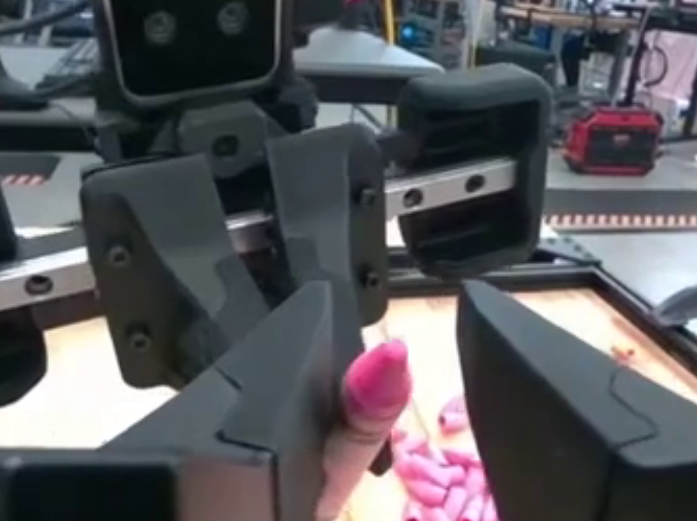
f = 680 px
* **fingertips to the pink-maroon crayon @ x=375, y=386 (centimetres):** 3.0
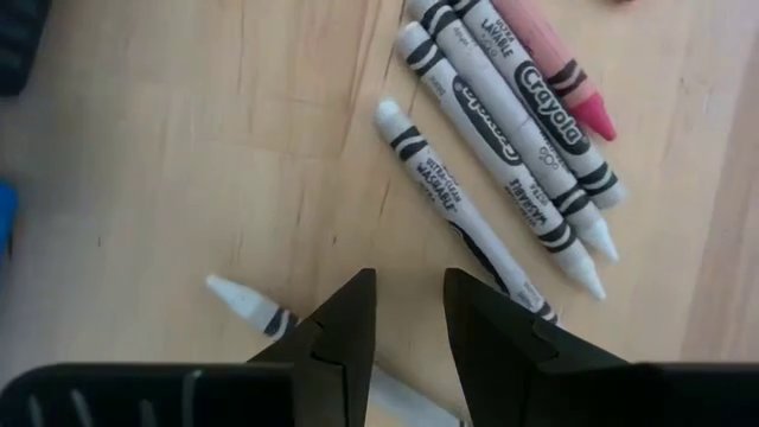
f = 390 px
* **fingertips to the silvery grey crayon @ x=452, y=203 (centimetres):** 2.4
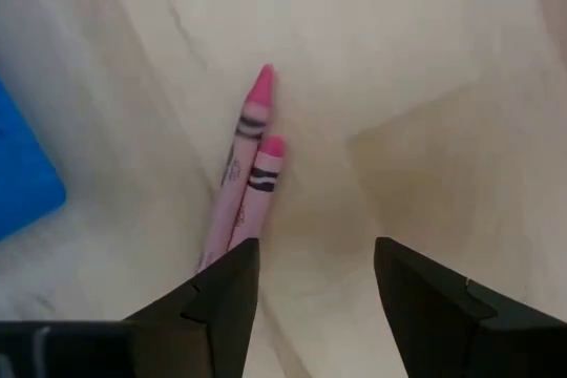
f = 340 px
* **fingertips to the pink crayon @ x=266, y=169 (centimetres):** 3.1
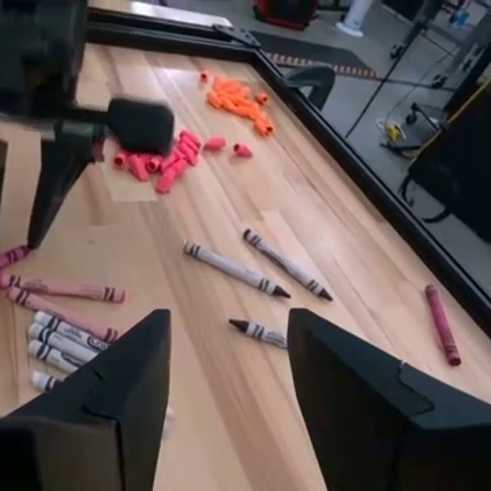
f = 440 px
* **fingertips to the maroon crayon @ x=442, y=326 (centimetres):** 33.5
